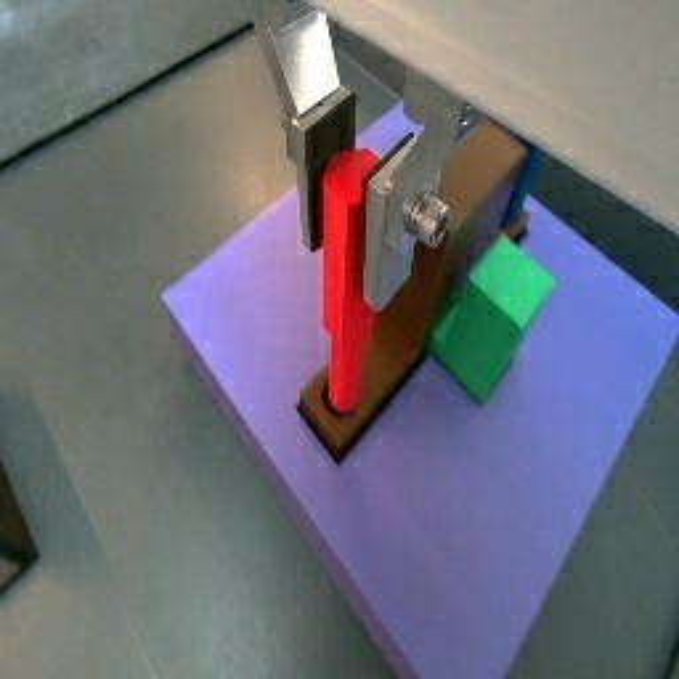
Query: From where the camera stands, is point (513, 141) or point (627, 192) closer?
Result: point (627, 192)
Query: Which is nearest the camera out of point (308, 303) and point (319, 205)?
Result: point (319, 205)
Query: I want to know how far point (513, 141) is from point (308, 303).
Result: approximately 0.127m
